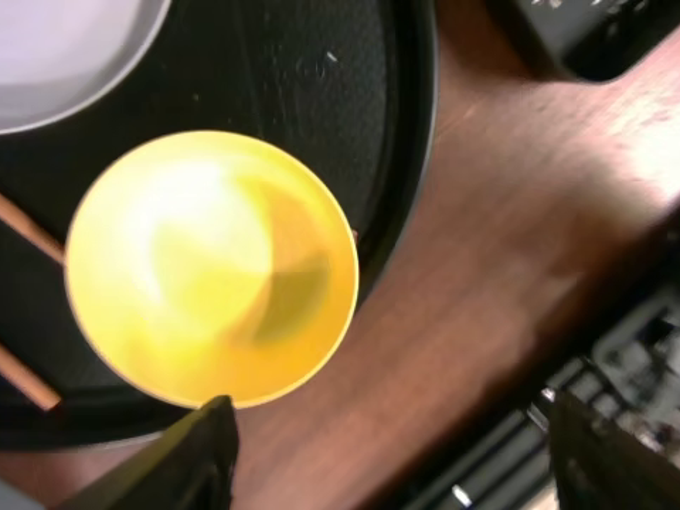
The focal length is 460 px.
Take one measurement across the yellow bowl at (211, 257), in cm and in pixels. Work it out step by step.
Physical size ≈ 11.9 cm
Opposite edges: (65, 269), (356, 269)
Apparent size = 356 − 65 = 291 px
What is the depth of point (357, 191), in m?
0.25
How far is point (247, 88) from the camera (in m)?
0.23
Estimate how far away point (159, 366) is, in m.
0.21
